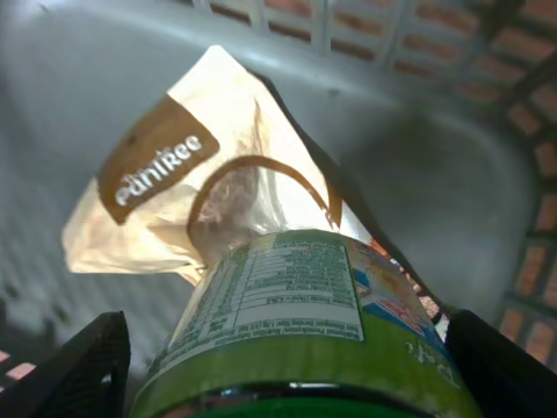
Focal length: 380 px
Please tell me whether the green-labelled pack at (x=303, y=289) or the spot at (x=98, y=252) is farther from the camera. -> The spot at (x=98, y=252) is more distant.
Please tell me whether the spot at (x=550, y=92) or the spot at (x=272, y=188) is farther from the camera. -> The spot at (x=272, y=188) is more distant.
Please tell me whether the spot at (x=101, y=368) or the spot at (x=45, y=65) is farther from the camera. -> The spot at (x=45, y=65) is more distant.
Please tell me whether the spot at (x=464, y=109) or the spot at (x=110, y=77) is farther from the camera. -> The spot at (x=110, y=77) is more distant.
